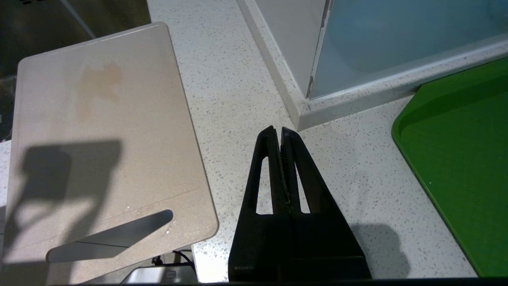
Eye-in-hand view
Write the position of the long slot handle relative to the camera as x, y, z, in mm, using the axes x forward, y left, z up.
(296, 162, -105)

